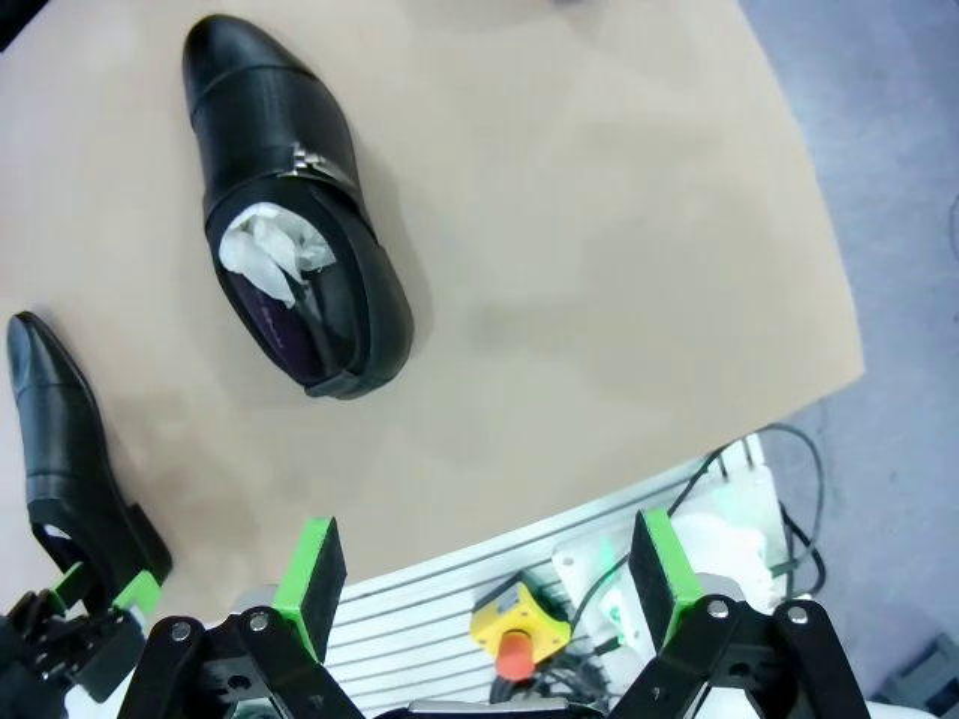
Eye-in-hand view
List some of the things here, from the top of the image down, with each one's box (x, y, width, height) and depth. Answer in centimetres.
black leather shoe: [183, 15, 231, 383], 26.0 cm
white tissue paper: [219, 202, 117, 107], 27.8 cm
black leather shoe: [7, 312, 165, 301], 32.6 cm

